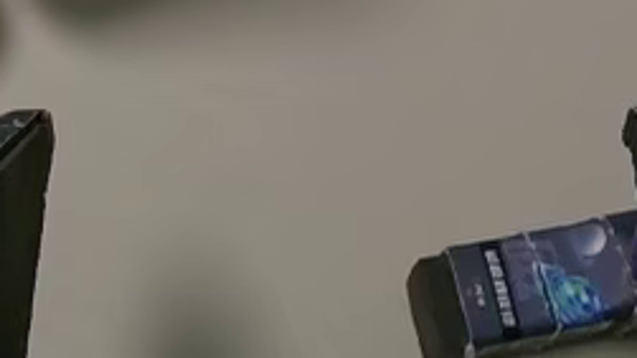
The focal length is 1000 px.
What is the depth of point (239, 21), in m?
0.18
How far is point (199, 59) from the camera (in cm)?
17.8
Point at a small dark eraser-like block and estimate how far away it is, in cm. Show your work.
Pixel: (539, 290)
Edges: (520, 235), (543, 350)
Size in pixels = sqrt((543 - 520)^2 + (350 - 235)^2) = 117 px
Real size ≈ 1.7 cm
Depth = focal length * real size / size in pixels = 1000 * 1.7 / 117 = 14.5 cm
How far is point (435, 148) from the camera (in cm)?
16.9
